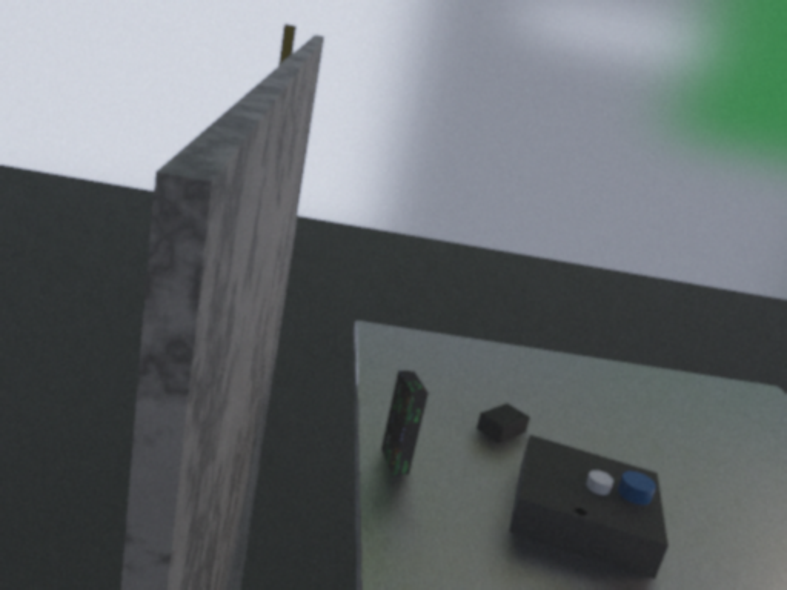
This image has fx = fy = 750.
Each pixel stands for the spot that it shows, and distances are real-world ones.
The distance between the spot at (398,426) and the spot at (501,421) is 0.246 m.
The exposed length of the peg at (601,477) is 0.018 m.
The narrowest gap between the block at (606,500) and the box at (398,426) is 0.164 m.
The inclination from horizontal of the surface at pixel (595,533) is 90°.
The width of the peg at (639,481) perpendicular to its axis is 0.049 m.
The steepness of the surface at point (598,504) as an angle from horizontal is 0°.
